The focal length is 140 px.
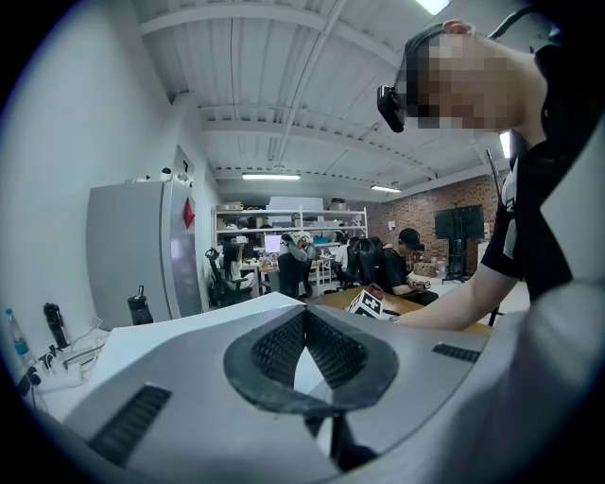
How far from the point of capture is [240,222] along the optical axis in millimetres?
3503

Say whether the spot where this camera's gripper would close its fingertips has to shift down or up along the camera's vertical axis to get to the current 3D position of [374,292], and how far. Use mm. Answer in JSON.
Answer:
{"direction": "down", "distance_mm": 349}

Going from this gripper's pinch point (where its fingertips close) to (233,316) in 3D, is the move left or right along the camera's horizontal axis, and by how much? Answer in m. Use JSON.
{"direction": "left", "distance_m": 0.169}

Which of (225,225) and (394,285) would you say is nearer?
(394,285)

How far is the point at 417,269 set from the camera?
10.468 ft

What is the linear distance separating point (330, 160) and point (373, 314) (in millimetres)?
3323

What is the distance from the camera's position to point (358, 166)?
3.23 meters

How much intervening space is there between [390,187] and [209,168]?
15.196 feet

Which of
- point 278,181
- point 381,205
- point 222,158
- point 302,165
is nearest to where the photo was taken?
point 222,158

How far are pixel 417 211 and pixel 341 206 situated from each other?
2523mm

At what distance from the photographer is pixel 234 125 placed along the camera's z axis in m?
1.60

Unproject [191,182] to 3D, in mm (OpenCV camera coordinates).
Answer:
(-1340, -651, 1395)

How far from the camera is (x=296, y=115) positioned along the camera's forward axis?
5.509 ft

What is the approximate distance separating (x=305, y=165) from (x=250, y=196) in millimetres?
1677

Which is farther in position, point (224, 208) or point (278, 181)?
point (278, 181)

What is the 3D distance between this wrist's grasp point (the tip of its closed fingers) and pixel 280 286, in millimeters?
1586

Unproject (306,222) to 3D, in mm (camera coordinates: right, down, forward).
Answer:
(91, -403, 3907)

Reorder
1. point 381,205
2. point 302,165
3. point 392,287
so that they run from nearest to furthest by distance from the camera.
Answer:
point 392,287 → point 302,165 → point 381,205

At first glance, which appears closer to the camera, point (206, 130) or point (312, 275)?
point (206, 130)

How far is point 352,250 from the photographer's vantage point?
2.57 metres

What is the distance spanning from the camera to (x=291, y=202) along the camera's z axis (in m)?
3.95

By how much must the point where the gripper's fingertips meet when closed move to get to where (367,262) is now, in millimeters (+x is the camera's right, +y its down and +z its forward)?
(613, 192, 1203)

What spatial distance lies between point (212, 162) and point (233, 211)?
1.22 meters

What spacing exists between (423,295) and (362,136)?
2545 millimetres

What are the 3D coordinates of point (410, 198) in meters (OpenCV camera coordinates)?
(3.454, -1.232, 3.898)

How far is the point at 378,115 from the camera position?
156.8 centimetres

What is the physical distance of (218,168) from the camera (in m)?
2.93
